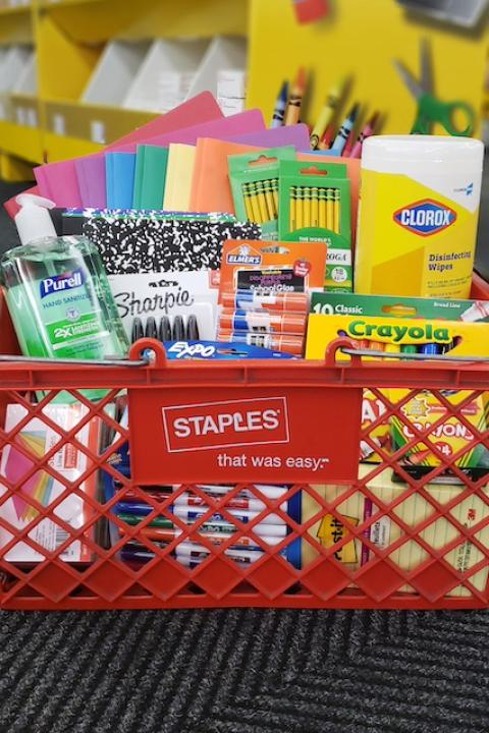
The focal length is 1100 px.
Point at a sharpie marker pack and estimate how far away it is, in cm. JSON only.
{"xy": [167, 304], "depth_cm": 106.7}
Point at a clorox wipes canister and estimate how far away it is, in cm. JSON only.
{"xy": [418, 215], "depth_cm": 99.8}
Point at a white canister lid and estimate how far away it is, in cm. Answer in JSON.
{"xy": [421, 153], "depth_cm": 98.9}
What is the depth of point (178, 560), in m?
0.938
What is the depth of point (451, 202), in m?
0.996
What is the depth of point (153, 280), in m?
1.070
